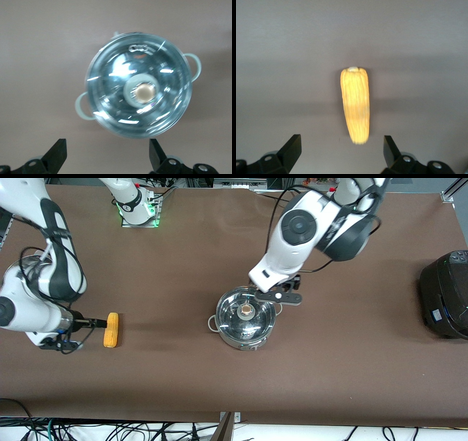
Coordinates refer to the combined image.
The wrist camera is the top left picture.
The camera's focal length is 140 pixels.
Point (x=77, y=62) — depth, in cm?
roughly 43.6 centimetres
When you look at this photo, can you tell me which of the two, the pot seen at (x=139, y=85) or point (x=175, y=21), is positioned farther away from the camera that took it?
point (x=175, y=21)
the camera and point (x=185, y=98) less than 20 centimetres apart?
no
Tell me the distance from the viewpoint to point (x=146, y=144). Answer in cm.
roughly 48.5 centimetres
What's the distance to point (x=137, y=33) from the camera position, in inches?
roughly 12.2 inches
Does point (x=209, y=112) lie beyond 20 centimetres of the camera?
yes
